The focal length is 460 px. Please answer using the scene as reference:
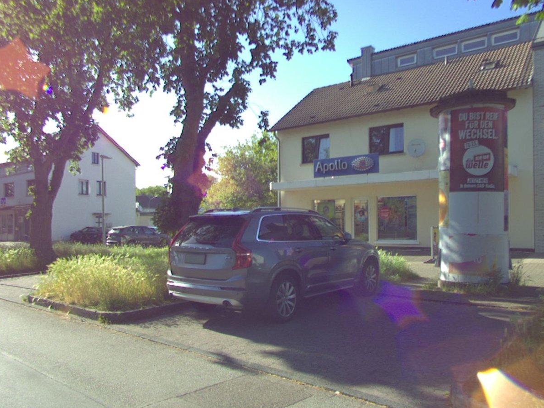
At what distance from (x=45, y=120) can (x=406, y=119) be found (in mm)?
14096

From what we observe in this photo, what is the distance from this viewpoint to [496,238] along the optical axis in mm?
9459

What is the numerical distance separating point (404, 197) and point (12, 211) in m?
35.7

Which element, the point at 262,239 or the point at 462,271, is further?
the point at 462,271

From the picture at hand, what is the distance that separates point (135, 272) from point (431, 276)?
293 inches

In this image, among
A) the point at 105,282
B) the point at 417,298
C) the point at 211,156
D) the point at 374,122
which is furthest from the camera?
the point at 374,122

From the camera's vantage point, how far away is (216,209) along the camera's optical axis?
728cm

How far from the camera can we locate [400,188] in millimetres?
19863

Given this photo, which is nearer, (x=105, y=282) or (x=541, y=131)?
(x=105, y=282)

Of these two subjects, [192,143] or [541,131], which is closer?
[192,143]

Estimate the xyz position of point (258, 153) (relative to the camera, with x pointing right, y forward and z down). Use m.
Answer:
(-1.57, 50.72, -5.49)

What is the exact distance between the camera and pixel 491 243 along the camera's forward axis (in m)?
9.42

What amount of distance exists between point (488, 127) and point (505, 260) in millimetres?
2655

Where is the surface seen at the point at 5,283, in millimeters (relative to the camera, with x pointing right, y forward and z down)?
(-6994, 11517, 2025)

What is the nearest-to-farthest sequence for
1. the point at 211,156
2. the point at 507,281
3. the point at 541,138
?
the point at 507,281 → the point at 211,156 → the point at 541,138

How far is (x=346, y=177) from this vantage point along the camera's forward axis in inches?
776

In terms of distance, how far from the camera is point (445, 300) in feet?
27.8

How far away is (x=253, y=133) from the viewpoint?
5462 cm

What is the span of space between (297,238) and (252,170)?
4336 cm

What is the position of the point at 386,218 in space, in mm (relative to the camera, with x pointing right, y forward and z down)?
(5120, 20733, 627)

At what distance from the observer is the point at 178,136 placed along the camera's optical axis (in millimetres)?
9824

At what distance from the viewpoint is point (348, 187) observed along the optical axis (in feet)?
69.8

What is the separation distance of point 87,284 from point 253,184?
47.2m
